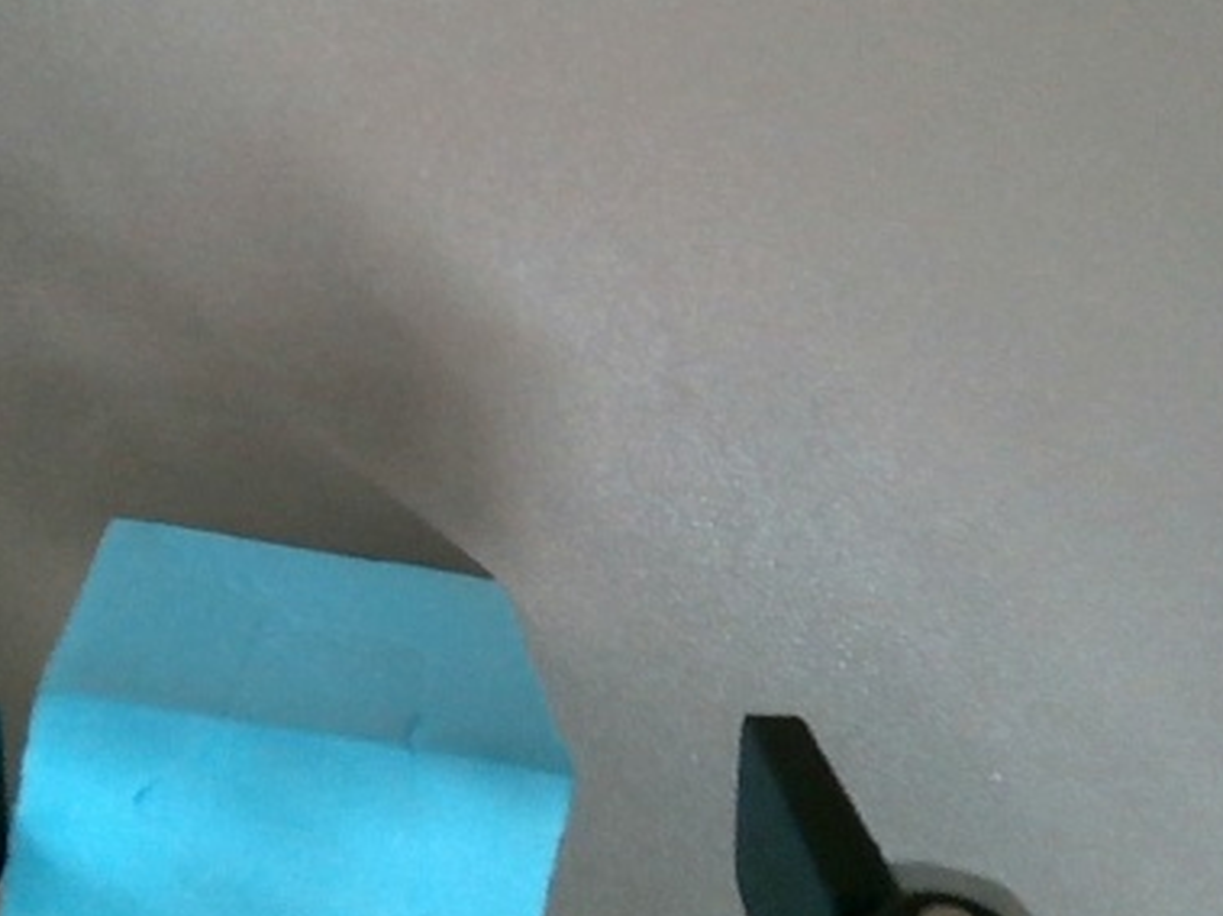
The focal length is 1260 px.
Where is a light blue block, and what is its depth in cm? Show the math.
Pixel: (295, 782)
Opposite edges: (19, 786), (548, 871)
Apparent size = √((548 - 19)² + (871 - 786)²) = 536 px
Actual size ≈ 6.1 cm
Distance = focal length · actual size / apparent size = 1260 · 6.1 / 536 = 14.3 cm
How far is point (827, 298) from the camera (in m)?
0.20
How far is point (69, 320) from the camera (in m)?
0.19
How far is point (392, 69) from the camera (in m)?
0.19
